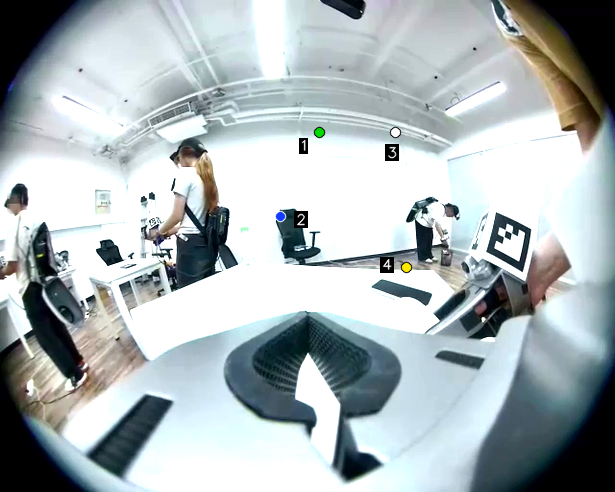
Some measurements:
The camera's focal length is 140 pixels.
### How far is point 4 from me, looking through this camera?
2.41 metres

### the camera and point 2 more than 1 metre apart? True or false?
true

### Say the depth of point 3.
2.62 metres

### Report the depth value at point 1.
2.45 metres

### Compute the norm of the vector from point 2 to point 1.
1.87 metres

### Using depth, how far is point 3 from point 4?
3.09 metres

